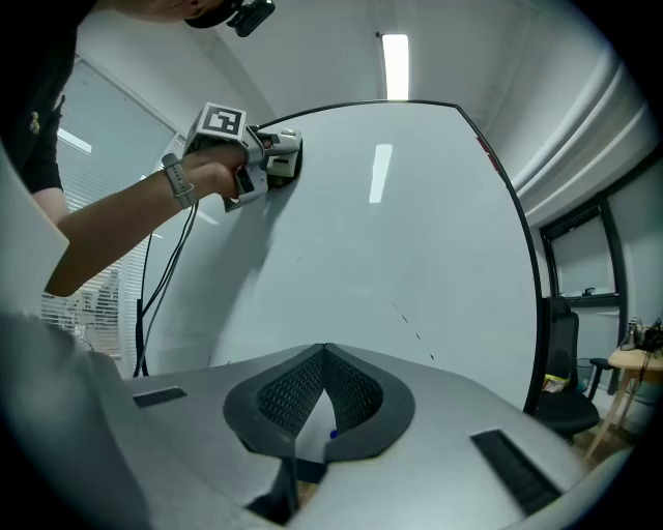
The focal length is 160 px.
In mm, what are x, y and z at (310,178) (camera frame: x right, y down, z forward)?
(-43, -181, 307)

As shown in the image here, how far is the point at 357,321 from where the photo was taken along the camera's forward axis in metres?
0.238

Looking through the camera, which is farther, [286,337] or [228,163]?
[286,337]

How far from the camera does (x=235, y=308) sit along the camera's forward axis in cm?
28.2

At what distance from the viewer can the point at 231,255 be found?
30.8 cm

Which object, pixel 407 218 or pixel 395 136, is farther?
pixel 395 136

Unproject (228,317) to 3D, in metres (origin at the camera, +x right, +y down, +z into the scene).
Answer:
(-0.212, 0.112, 0.282)

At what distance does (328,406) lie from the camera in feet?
0.700

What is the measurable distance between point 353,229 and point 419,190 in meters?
0.149

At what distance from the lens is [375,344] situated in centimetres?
22.6

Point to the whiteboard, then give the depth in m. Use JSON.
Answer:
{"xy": [414, 238], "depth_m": 0.244}

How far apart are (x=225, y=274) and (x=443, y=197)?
0.472 meters

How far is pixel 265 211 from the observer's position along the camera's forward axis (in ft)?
1.024

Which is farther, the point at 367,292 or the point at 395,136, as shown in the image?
the point at 395,136

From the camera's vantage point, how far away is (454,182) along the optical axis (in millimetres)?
245

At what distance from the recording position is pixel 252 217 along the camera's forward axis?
1.038ft

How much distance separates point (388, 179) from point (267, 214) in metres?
0.256

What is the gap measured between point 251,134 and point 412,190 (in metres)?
0.292
